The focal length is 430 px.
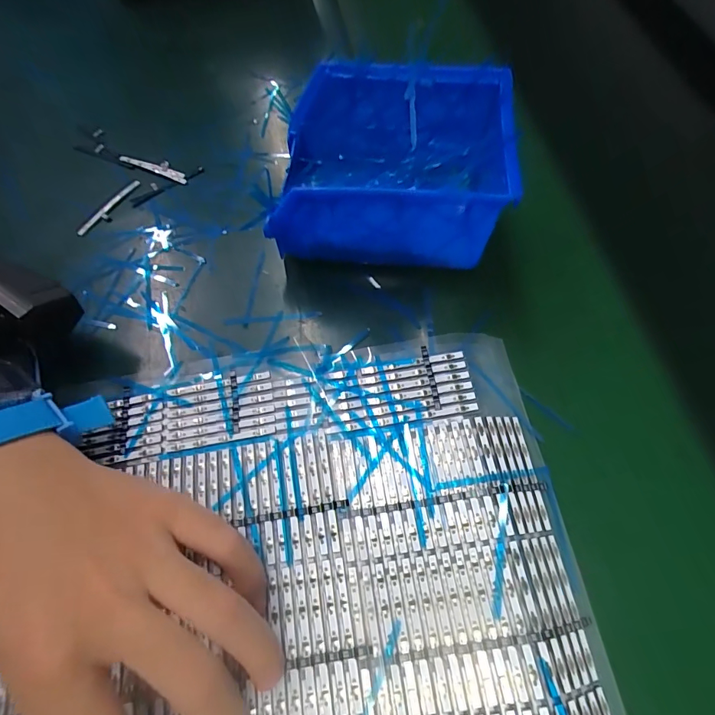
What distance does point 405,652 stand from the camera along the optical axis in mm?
192

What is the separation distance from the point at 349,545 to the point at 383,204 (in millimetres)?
178

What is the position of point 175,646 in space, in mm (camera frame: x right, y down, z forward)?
(-68, 108, 160)

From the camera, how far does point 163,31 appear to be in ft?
1.570

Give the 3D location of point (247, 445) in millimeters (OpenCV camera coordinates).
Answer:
(-60, 48, 234)

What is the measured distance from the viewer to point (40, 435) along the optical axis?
7.71 inches

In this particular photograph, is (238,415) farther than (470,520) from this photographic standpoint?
Yes

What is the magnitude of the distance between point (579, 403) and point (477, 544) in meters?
0.350

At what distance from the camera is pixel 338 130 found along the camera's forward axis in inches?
11.77

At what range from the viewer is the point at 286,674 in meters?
0.189

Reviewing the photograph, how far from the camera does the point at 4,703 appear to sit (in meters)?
0.190

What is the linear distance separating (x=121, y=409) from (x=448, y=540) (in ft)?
0.637

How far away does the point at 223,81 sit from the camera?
51.5cm

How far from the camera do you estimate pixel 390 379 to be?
9.84 inches

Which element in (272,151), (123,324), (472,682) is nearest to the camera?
(472,682)

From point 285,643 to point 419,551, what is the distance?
0.073m

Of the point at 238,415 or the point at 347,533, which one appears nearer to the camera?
the point at 347,533

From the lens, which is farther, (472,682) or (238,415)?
(238,415)

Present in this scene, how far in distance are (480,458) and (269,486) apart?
0.367 ft

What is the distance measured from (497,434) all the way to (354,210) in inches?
5.79

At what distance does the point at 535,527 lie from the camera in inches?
8.43

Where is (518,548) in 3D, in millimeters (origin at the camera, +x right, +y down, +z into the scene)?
(77, 92, 205)

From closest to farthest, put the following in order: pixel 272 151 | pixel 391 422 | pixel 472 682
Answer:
1. pixel 472 682
2. pixel 391 422
3. pixel 272 151
